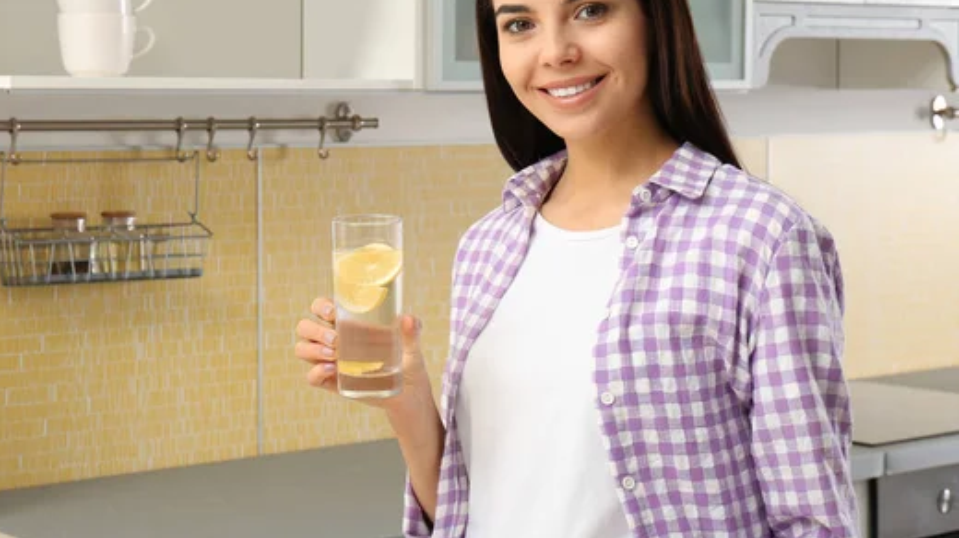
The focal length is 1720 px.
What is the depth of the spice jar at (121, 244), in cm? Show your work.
Edges: (120, 210), (127, 279)
Physical span: about 11.0 cm
Apparent span = sqrt((127 - 120)^2 + (279 - 210)^2) = 69 px
Depth = focal length * physical span / apparent span = 1720 * 11.0 / 69 = 274.2 cm
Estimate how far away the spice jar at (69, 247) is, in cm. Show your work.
Edges: (74, 211), (74, 280)
Physical span: about 10.8 cm
Apparent span = 280 - 211 = 69 px
Depth = focal length * physical span / apparent span = 1720 * 10.8 / 69 = 269.2 cm
